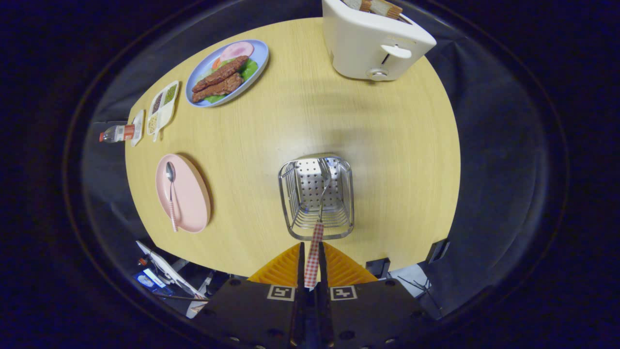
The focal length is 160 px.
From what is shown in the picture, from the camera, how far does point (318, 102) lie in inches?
9.42

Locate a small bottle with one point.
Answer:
(116,134)

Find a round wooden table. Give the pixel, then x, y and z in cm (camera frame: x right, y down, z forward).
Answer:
(368, 145), at (9.2, -6.3, 25.1)

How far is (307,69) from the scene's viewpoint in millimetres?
223

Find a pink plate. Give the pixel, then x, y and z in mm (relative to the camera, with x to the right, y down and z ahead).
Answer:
(191,194), at (-287, 44, 278)

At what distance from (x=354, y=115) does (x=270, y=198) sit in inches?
8.99

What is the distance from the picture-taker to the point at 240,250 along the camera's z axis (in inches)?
12.30

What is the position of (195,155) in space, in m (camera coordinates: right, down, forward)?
(-0.261, -0.056, 0.265)

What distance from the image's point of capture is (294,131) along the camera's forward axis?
9.95 inches

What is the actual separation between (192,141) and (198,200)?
15.5 cm

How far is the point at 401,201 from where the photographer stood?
267 mm

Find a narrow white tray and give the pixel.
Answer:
(163, 106)

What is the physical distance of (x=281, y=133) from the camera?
0.25m

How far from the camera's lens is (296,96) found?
0.24 meters

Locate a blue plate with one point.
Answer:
(259, 58)

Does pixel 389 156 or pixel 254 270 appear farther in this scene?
pixel 254 270

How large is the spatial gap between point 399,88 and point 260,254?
51.3 centimetres

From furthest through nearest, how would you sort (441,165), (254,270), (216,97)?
(254,270) → (441,165) → (216,97)

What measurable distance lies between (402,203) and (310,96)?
286 millimetres

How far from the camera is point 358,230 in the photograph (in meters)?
0.28

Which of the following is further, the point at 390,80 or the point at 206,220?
the point at 206,220

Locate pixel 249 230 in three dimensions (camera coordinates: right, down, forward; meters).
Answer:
(-0.141, 0.129, 0.298)

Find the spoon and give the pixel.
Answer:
(171, 194)
